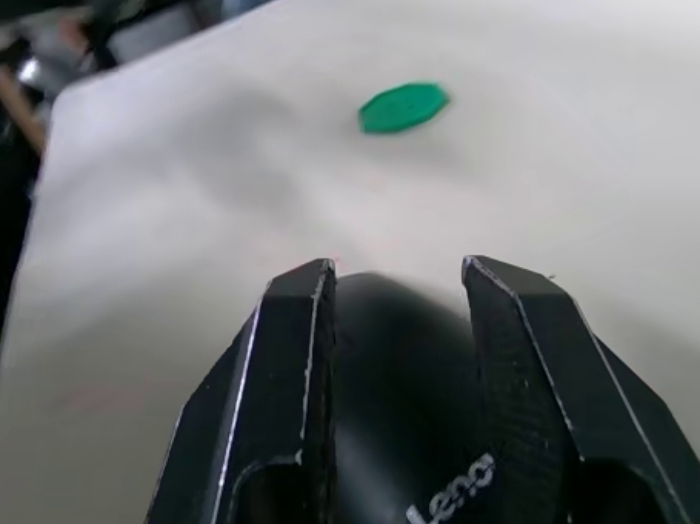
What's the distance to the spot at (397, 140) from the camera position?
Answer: approximately 32.9cm
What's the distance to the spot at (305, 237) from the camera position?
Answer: approximately 28.2cm
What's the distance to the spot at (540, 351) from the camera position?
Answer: approximately 6.9cm
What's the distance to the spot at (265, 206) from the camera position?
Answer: approximately 31.8cm
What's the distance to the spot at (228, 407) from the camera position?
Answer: approximately 6.4cm
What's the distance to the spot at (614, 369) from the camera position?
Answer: approximately 6.8cm
